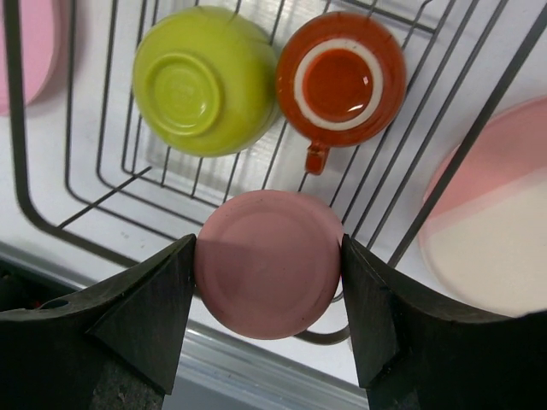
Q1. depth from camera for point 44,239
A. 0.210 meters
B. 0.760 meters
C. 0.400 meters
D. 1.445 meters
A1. C.

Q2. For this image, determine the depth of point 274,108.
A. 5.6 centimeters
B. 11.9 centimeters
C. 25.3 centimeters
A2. C.

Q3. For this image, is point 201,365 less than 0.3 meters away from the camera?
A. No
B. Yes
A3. A.

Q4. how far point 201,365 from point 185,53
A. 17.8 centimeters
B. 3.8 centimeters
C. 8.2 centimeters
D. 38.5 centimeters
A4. D.

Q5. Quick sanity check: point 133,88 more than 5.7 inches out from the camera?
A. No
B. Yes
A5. B.

